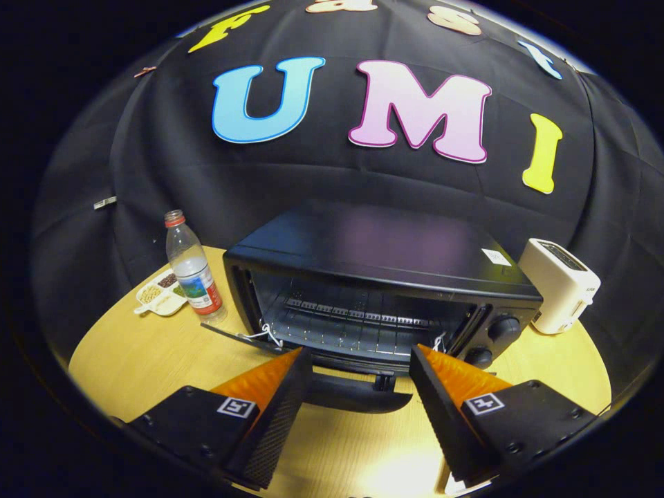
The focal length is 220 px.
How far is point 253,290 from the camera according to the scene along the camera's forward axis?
0.782ft

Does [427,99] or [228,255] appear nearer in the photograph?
[228,255]

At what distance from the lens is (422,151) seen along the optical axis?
46.7 centimetres

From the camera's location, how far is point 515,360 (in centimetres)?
22.2

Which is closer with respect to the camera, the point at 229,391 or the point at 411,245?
the point at 229,391

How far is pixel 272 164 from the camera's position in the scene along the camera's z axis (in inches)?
21.36

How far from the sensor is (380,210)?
0.388m

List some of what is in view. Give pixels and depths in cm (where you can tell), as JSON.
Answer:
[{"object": "round wooden table", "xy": [142, 353]}, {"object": "dark handle", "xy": [356, 394]}, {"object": "black toaster oven", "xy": [384, 266], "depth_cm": 20.4}, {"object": "clear water bottle", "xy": [194, 270]}, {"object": "wire rack", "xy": [356, 321]}, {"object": "white pop-up toaster", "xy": [560, 283]}]

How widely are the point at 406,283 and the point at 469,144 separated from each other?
512mm

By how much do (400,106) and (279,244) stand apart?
487 millimetres

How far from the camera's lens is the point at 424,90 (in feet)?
1.253

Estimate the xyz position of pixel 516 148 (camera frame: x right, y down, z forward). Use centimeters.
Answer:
(50.0, -33.6, 39.4)

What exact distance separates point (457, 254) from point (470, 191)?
377 millimetres

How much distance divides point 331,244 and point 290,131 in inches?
17.07

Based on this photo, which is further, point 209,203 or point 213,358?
point 209,203

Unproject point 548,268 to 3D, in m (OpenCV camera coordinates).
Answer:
(0.452, 0.045, 0.299)

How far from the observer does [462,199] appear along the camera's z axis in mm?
500

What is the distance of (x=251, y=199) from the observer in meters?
0.607
